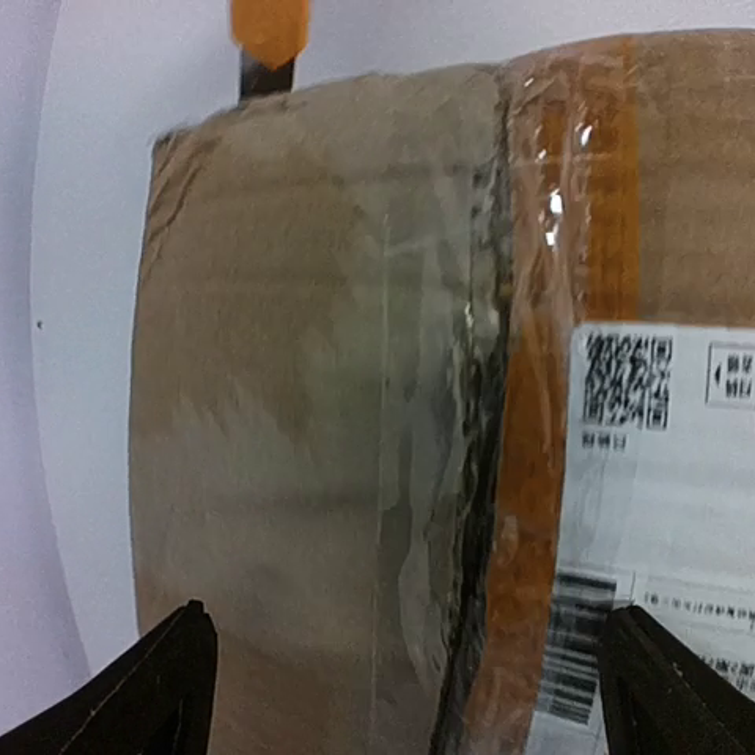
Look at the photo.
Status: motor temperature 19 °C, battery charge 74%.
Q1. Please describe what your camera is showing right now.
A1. I'm looking closely at brown cardboard packaging covered with clear and orange-brown tape, with a printed white label on the right. It rests against a pale background, and an orange-tipped object with a dark stem pokes in at the top. Two dark gripper fingers show at the bottom of the view.

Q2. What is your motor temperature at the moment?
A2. My motor temperature is 19 °C.

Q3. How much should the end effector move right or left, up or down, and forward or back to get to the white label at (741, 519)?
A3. Right by 5.7 centimetres / up by 3.1 centimetres / back by 0.2 centimetres

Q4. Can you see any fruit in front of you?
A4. No, no fruit is visible.

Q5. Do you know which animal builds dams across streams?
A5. Beavers build dams across streams.

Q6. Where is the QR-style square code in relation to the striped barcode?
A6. The square code is above the striped barcode.

